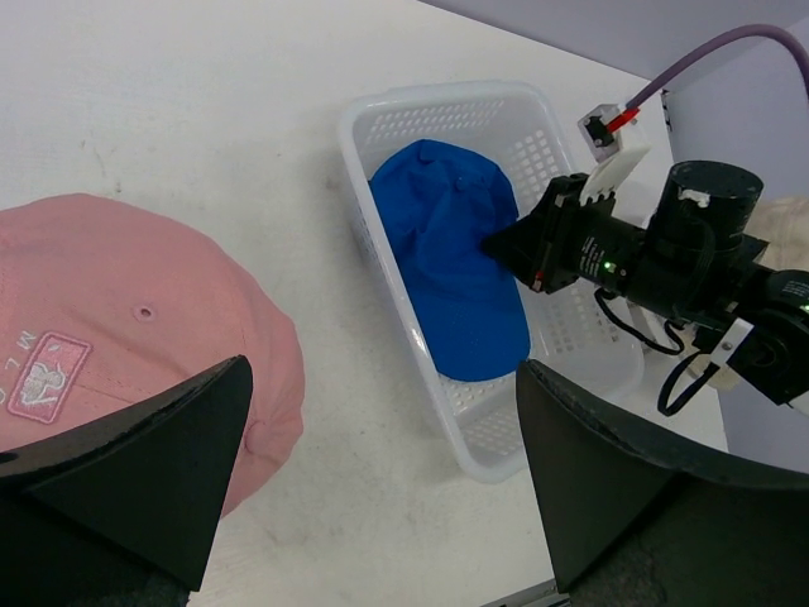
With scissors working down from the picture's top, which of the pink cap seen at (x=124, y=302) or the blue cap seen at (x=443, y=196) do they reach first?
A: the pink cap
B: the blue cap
B

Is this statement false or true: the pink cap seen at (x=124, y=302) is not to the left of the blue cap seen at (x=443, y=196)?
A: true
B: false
B

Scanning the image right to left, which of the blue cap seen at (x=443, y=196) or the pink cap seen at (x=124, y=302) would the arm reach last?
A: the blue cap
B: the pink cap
B

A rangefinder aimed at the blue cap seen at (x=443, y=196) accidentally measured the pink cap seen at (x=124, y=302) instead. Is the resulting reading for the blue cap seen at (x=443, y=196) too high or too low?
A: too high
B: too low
B

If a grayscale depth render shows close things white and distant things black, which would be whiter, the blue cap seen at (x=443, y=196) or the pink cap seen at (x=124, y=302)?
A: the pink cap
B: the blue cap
A

